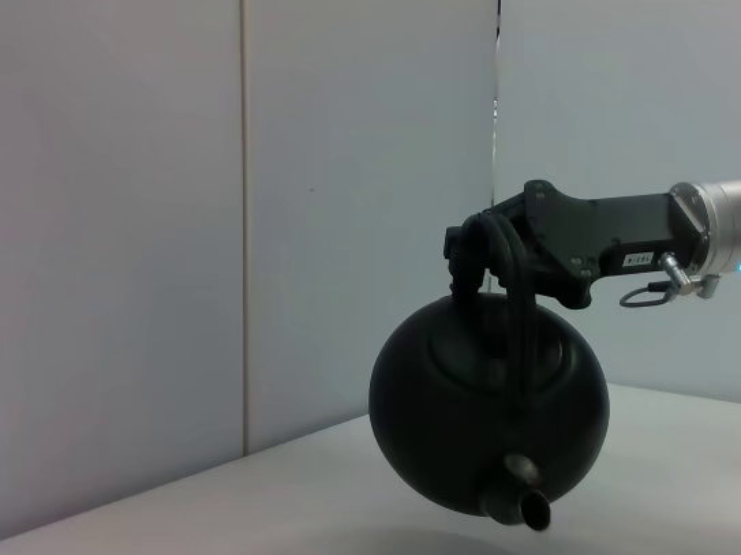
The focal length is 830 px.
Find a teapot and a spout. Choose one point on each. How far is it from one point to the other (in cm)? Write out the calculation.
Teapot: at (485, 402), depth ≈ 39.1 cm
Spout: at (526, 505), depth ≈ 36.8 cm
Offset in the image plane ≈ 4.5 cm
Depth offset = 39.1 - 36.8 = 2.3 cm
Total distance = √(offset in the image plane² + depth offset²) = √(4.5² + 2.3²) = 5.1 cm
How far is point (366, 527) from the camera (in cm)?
52.1
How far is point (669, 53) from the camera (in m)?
0.861
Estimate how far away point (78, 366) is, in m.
0.531
